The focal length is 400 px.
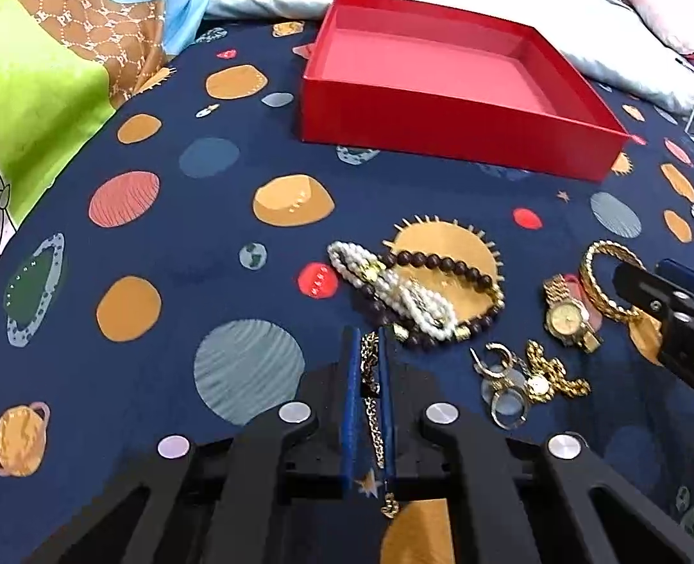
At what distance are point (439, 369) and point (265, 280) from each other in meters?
0.093

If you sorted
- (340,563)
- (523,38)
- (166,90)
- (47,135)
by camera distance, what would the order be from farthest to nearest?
(523,38) > (166,90) > (47,135) > (340,563)

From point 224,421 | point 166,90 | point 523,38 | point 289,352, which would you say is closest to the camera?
point 224,421

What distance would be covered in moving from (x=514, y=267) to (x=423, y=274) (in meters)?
0.057

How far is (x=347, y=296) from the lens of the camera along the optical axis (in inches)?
7.53

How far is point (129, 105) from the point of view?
0.277m

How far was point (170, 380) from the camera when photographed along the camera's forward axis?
158 mm

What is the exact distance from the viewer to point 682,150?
0.347 metres

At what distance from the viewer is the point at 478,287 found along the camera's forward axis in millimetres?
198

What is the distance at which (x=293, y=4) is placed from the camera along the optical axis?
1.203 ft

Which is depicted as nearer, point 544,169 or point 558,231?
point 558,231

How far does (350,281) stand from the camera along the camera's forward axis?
193 mm

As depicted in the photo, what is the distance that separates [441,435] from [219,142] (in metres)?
0.244

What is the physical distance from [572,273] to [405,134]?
140 millimetres

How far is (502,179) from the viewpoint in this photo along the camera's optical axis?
0.829 ft

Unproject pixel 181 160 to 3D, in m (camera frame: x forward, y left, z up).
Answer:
(0.238, 0.111, 0.078)

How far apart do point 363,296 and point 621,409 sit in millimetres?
150

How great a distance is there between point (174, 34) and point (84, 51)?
0.127 m

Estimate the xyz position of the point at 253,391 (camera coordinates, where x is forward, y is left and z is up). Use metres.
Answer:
(0.160, 0.040, -0.047)

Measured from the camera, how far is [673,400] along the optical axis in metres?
0.164

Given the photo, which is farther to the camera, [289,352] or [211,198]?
[211,198]

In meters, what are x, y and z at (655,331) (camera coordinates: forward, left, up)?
(0.191, -0.191, -0.038)

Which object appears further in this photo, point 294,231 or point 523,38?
point 523,38
